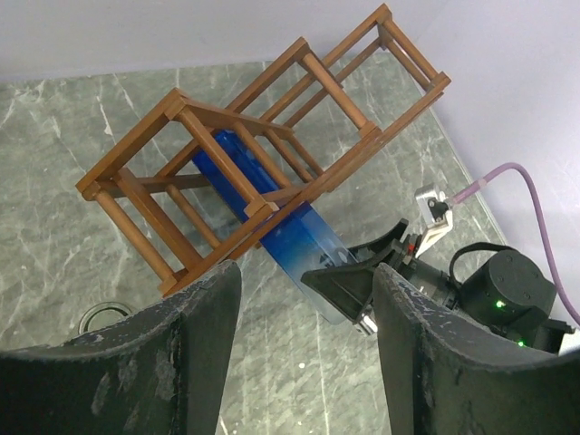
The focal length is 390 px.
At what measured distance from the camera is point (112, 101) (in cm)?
56.6

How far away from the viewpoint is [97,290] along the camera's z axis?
1.541 feet

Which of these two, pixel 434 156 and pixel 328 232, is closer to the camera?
pixel 328 232

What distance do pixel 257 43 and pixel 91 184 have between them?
420 mm

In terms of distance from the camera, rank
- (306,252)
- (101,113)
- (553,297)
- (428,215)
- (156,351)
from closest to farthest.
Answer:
(156,351) → (553,297) → (428,215) → (306,252) → (101,113)

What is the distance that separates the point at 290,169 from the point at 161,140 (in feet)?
0.634

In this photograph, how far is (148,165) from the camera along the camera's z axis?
1.799 feet

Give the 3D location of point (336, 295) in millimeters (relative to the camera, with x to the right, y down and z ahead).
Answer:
(52, 86, 425)

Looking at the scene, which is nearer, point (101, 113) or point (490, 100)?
point (101, 113)

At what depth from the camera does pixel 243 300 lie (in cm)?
52.2

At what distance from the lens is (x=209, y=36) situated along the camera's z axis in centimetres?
59.6

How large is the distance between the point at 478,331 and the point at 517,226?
79.9cm

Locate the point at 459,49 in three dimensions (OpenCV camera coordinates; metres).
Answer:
(0.345, -0.341, 0.765)

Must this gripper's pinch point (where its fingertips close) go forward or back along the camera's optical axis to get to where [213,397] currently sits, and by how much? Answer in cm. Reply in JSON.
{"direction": "back", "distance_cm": 3.4}

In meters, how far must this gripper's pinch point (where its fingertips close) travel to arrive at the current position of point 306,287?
0.316

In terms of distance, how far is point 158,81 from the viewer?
0.604m

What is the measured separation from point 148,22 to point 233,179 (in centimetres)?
34.0

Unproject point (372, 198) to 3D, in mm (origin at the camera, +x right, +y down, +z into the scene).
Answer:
(141, -32, 661)

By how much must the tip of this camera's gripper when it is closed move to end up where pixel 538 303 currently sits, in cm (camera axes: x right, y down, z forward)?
(21.5, 5.8, 18.0)

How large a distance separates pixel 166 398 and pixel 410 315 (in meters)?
0.055

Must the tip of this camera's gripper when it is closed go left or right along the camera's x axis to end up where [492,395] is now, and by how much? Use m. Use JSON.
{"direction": "right", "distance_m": 0.020}

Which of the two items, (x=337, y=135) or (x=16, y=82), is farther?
(x=337, y=135)

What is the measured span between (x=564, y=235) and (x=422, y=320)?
76.4 cm

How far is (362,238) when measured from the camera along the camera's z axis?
2.044 feet

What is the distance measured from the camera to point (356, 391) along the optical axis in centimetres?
52.5

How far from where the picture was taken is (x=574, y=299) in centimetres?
69.7

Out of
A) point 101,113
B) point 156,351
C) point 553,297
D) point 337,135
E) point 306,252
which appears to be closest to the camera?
point 156,351
